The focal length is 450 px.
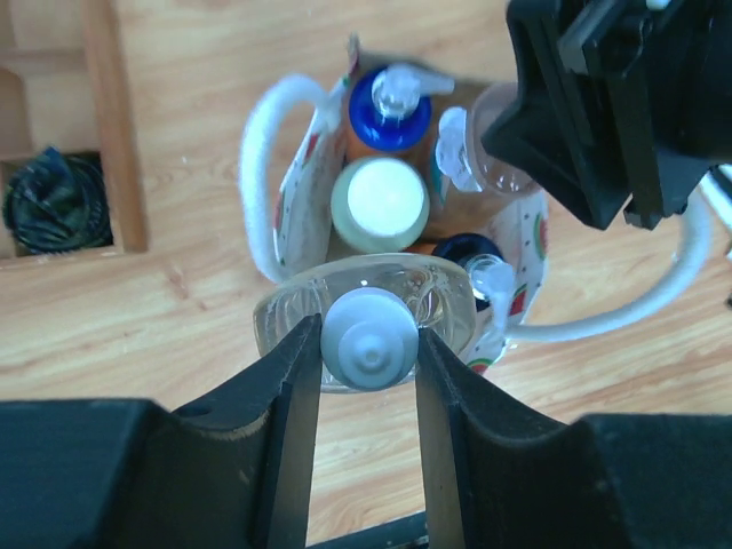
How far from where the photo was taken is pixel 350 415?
439mm

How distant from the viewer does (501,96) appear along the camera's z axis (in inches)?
8.97

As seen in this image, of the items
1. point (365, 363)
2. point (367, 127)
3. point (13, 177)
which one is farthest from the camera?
point (13, 177)

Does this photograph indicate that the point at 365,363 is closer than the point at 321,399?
Yes

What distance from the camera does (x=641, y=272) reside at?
0.45 m

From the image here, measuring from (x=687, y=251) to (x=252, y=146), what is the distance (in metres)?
0.18

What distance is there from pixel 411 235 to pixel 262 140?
14.4cm

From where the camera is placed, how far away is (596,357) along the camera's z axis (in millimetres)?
454

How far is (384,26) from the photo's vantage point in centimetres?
42.6

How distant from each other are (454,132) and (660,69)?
0.14 metres

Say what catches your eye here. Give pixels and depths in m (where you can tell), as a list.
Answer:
- cream-capped bottle (380, 205): 0.275 m
- clear bottle (364, 300)
- blue pump bottle (389, 105): 0.267 m

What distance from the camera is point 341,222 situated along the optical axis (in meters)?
0.30

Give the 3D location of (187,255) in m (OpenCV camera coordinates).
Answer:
(-0.176, -0.022, 0.422)

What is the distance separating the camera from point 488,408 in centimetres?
7.9

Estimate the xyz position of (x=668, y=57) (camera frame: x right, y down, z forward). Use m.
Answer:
(0.073, -0.055, 0.110)

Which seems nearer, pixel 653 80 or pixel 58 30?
pixel 653 80

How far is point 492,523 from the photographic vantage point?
0.06m
